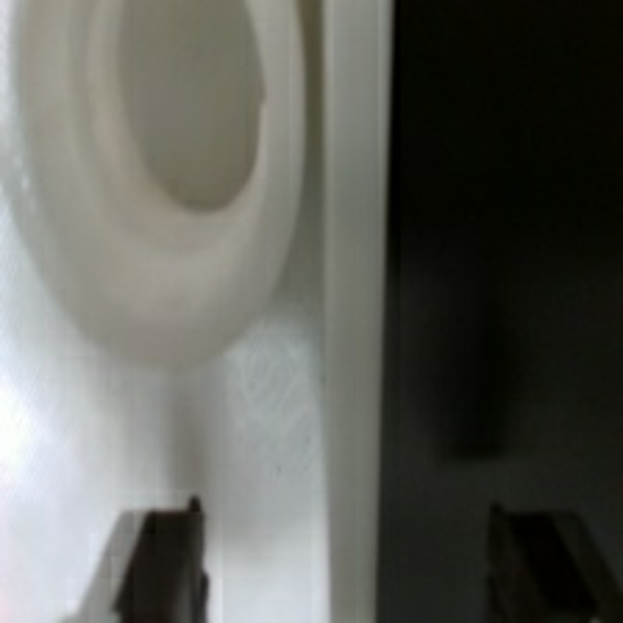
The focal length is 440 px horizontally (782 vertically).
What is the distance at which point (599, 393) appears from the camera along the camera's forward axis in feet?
0.291

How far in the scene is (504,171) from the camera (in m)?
0.078

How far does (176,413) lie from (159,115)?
33 millimetres

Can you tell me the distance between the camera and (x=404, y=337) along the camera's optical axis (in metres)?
0.085

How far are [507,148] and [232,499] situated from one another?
0.213 feet

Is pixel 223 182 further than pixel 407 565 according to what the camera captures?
No

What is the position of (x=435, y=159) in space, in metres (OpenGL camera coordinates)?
(0.021, 0.014, -0.077)

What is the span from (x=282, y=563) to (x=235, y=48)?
0.060 m

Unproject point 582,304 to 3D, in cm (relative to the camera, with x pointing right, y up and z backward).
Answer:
(5.1, 0.0, -8.4)

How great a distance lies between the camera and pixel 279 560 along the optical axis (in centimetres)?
9.5

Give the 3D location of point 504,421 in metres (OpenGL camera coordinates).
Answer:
(0.038, -0.013, -0.090)

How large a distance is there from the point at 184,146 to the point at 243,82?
12mm

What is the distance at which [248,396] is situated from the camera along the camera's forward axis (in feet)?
0.282

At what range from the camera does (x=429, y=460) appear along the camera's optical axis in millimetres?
92

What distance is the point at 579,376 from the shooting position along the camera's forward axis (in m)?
0.088

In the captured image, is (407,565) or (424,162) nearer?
(424,162)

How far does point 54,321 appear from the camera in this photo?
0.081m

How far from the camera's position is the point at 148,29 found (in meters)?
0.069

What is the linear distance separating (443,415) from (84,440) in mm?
72
